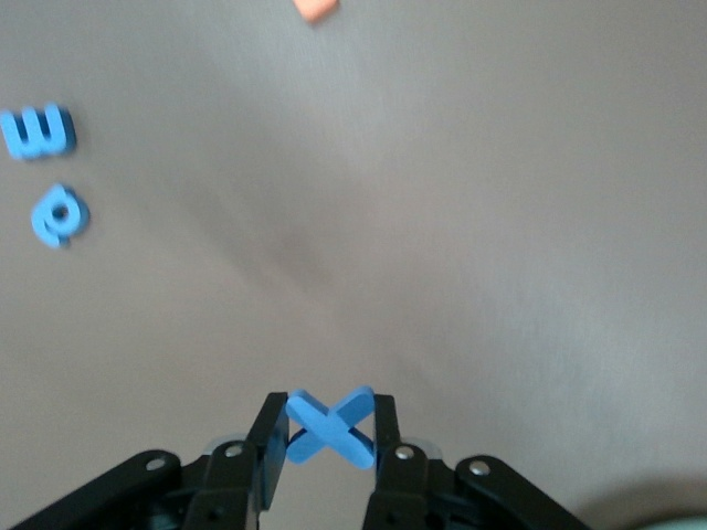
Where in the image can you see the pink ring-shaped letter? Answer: I can't tell, because I don't see any pink ring-shaped letter.
